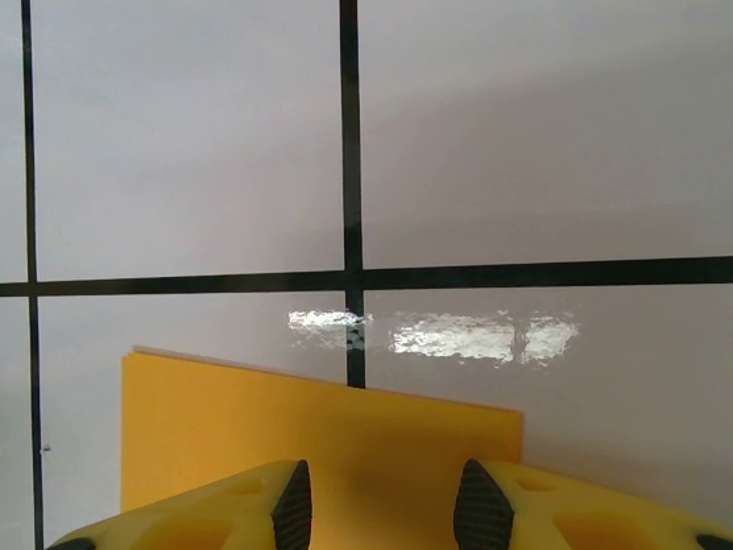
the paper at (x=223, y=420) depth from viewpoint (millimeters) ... 115
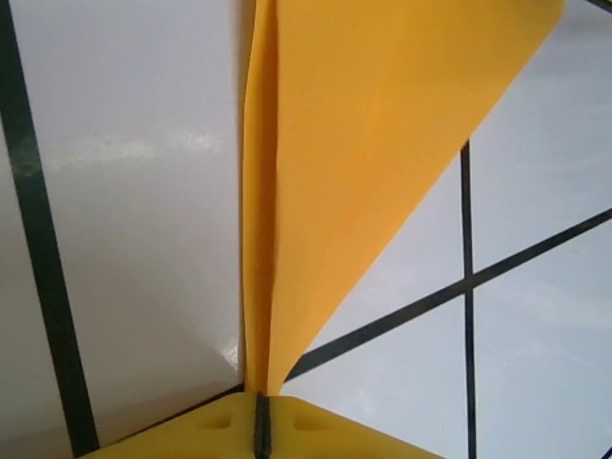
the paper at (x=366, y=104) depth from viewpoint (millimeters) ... 106
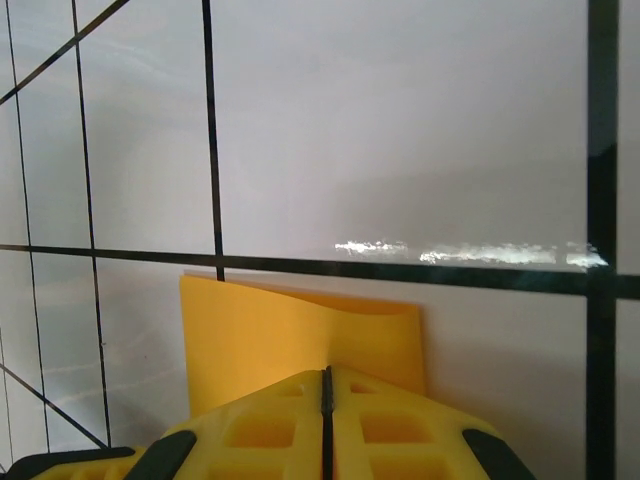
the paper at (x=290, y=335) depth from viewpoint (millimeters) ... 107
